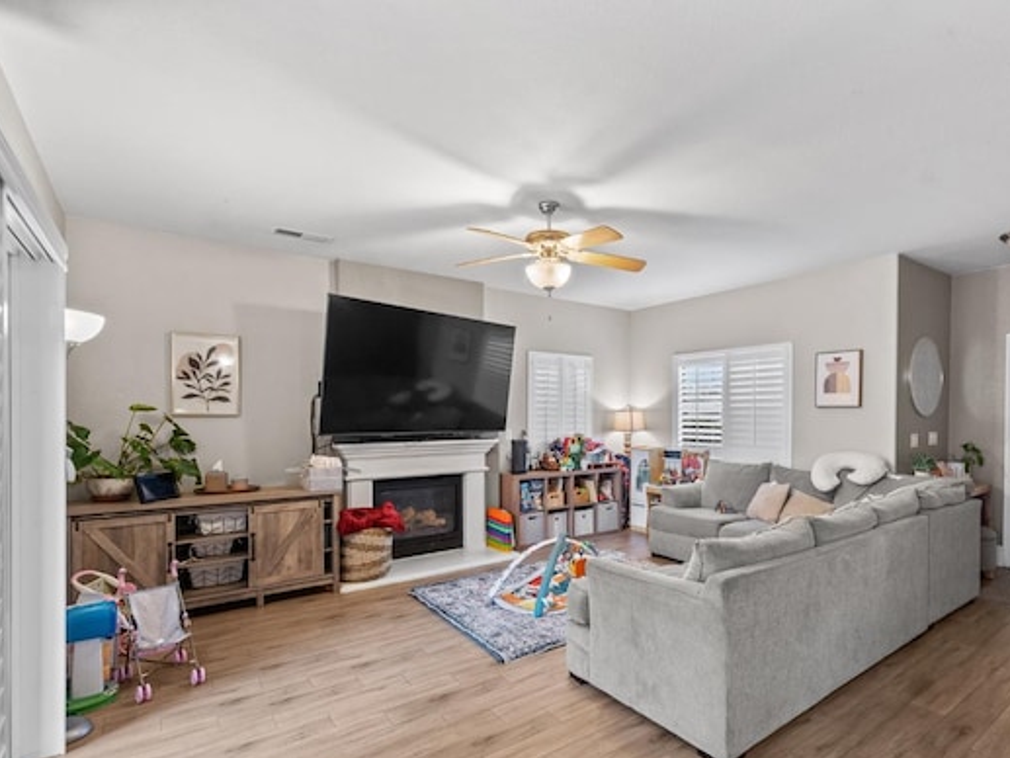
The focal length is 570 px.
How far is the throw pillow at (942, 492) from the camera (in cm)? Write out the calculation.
Edges: (918, 496), (967, 487)
Actual size: about 34.1 cm
Apparent size = sqrt((967 - 918)^2 + (496 - 487)^2) = 50 px
Distance from the camera = focal length * actual size / apparent size = 570 * 34.1 / 50 = 388.7 cm
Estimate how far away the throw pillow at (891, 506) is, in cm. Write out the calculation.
Edges: (873, 510), (918, 496)
Actual size: about 27.7 cm
Apparent size = sqrt((918 - 873)^2 + (510 - 496)^2) = 47 px
Distance from the camera = focal length * actual size / apparent size = 570 * 27.7 / 47 = 335.9 cm
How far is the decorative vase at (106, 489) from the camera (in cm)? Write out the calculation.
Edges: (86, 488), (134, 488)
Actual size: about 31.1 cm
Apparent size = 134 - 86 = 48 px
Distance from the camera = focal length * actual size / apparent size = 570 * 31.1 / 48 = 369.3 cm
